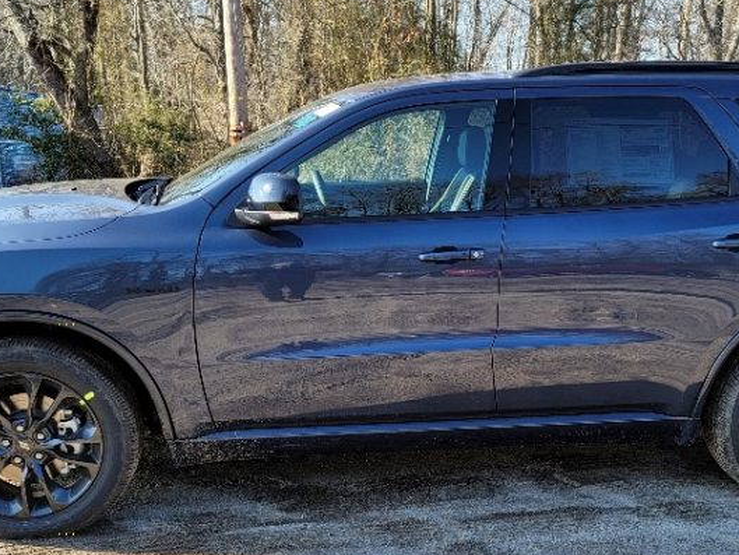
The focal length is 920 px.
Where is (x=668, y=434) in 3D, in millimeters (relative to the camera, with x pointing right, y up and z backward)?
(1366, -714, -4085)

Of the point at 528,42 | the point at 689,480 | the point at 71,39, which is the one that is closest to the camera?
the point at 689,480

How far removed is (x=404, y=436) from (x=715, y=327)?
1.47m

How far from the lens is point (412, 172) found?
157 inches

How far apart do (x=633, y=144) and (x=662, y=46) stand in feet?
83.0

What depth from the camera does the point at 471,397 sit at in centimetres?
395

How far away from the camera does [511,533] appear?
3879 millimetres

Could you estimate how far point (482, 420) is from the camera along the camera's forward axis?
3983 mm

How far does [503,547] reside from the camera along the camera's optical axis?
12.3 ft

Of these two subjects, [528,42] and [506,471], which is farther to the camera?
[528,42]

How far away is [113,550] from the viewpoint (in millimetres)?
3815

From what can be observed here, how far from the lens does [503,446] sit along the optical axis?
4029 mm

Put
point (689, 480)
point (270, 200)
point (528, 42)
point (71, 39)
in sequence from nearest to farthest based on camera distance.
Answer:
point (270, 200) < point (689, 480) < point (71, 39) < point (528, 42)

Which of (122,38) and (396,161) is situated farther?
(122,38)

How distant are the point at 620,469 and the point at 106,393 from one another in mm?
2521

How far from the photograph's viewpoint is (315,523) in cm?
403

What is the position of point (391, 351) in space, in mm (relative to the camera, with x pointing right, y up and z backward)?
(96, -312, -3869)

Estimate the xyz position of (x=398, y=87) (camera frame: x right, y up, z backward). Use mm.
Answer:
(136, 837, -4149)

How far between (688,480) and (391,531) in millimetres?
1570

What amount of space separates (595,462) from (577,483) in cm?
32

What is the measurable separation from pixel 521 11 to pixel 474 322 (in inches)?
903

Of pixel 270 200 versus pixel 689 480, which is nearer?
pixel 270 200

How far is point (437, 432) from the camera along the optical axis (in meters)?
3.96
